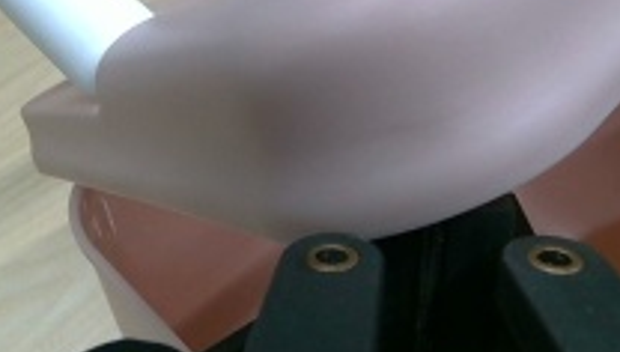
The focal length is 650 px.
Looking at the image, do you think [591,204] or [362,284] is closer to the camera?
[362,284]

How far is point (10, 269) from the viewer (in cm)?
31.0

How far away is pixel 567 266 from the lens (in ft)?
0.241

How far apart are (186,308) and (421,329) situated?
0.737 ft

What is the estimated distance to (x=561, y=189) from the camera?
1.072 feet

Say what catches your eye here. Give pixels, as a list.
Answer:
- lid (436, 49)

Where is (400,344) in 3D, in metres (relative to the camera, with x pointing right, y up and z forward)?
(0.012, -0.022, 0.085)

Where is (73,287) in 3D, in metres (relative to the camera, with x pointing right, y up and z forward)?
(-0.108, -0.050, 0.307)

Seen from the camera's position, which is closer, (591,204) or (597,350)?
(597,350)

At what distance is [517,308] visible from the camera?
2.74 inches

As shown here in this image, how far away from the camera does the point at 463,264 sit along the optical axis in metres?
0.082

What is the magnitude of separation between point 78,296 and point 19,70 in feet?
0.506

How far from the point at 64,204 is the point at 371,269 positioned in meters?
0.290

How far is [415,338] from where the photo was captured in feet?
0.280

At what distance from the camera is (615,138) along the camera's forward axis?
28.6 centimetres

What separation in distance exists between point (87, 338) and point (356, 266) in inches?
9.86

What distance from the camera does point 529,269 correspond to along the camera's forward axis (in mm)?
72
